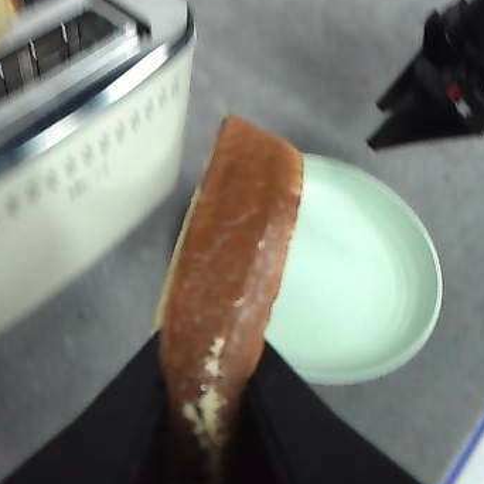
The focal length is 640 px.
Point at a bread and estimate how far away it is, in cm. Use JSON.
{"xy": [228, 254], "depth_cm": 9.1}
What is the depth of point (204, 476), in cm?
9.2
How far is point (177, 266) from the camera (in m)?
0.095
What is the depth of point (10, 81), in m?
0.391
